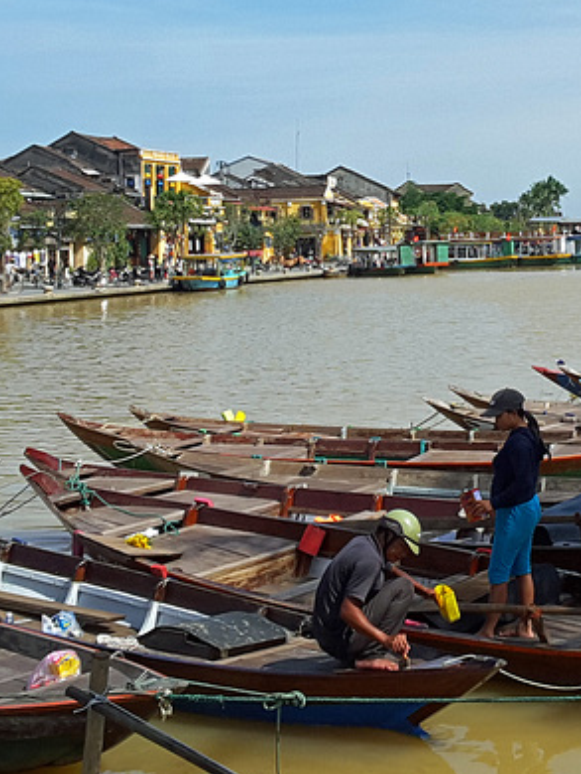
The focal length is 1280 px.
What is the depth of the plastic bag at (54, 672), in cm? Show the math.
Edges: (27, 683), (82, 667)
True size ≈ 33.7 cm
Size in the image = √((82 − 27)² + (683 − 667)²) = 57 px
Depth = focal length × true size / size in the image = 1280 × 33.7 / 57 = 756.8 cm
